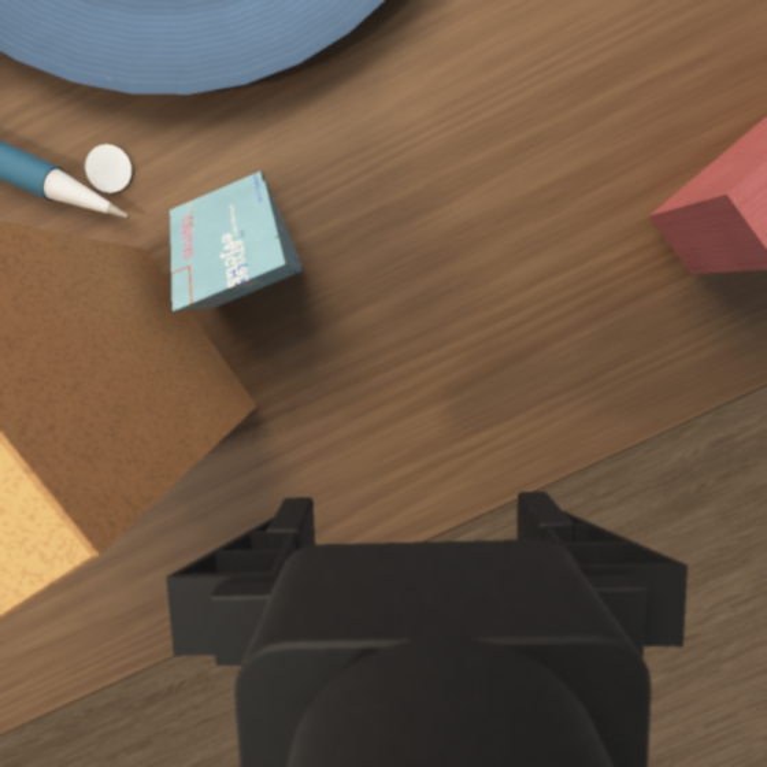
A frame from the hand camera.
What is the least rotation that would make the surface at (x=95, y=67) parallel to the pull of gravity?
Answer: roughly 82°
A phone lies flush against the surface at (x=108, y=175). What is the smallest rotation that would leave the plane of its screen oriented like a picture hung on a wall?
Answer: roughly 90°
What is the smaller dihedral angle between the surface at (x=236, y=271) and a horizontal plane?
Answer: roughly 48°
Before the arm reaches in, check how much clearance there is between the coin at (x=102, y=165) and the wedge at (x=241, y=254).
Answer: roughly 0.02 meters
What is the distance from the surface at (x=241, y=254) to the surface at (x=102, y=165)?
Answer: roughly 0.08 meters
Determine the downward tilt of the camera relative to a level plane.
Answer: roughly 80°
